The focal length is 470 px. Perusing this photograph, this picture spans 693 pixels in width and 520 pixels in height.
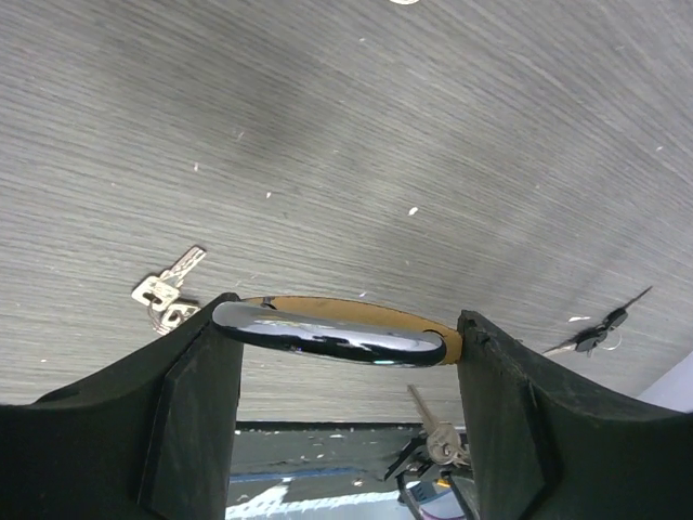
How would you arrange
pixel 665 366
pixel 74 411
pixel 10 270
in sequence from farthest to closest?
pixel 665 366 → pixel 10 270 → pixel 74 411

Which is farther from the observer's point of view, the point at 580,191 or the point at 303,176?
the point at 580,191

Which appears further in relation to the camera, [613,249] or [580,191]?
[613,249]

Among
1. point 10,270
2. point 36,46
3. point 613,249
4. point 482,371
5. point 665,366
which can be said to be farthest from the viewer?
point 665,366

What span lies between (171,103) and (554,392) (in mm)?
165

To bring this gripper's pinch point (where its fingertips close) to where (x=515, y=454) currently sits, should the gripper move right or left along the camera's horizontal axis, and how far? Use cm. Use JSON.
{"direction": "right", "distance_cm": 2.9}

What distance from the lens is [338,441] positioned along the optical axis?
39.4 centimetres

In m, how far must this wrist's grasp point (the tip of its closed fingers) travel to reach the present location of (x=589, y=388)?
0.078

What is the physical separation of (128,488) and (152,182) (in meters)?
0.152

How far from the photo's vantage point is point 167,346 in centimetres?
10.5

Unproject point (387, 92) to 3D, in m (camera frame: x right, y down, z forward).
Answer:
(0.018, -0.074, 0.205)

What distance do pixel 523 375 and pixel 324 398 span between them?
0.895 feet

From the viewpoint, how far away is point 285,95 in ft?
0.629

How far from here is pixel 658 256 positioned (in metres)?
0.379

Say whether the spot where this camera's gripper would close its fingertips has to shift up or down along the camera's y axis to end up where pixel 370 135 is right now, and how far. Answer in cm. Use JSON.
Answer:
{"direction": "up", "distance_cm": 7.6}

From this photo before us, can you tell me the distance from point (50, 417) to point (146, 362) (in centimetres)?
4.6

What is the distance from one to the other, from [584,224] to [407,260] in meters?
0.135

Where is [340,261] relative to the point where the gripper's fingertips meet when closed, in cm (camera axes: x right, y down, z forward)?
(-0.7, -1.8, 11.2)

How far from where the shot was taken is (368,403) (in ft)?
1.219

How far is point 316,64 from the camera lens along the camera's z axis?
0.614ft

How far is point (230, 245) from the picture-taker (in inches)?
9.07

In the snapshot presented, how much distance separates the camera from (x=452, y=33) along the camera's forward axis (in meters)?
0.197

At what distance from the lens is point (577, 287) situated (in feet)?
1.203

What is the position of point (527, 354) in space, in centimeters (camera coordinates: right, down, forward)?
(4.0, 2.1, 10.2)

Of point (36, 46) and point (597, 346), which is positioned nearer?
point (36, 46)

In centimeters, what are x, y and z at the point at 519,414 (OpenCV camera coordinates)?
(3.3, 2.9, 8.6)

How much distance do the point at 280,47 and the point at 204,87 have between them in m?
0.033
